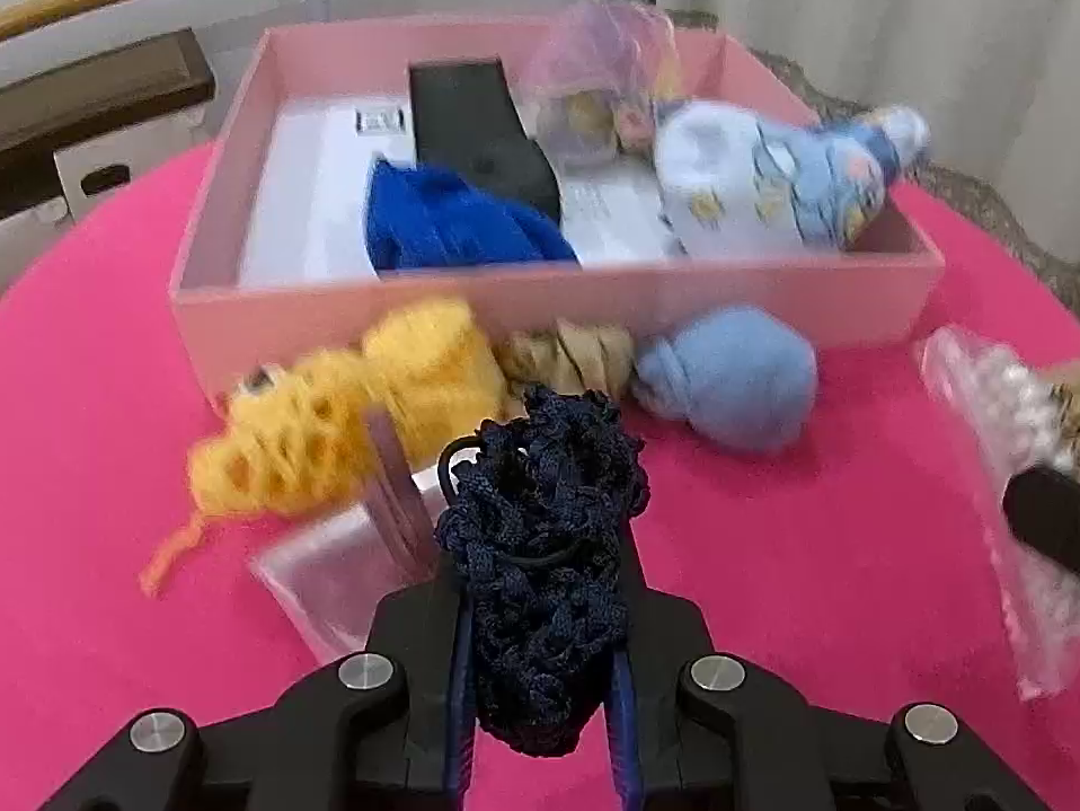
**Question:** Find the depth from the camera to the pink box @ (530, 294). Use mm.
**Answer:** 241 mm

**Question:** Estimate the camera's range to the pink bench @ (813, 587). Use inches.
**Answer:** 8.4 in

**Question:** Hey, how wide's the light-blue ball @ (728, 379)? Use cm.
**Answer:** 6.4 cm

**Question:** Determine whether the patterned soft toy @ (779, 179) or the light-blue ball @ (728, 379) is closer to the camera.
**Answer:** the light-blue ball

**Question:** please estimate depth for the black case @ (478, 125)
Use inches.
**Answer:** 14.2 in

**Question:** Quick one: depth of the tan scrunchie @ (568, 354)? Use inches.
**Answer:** 9.6 in

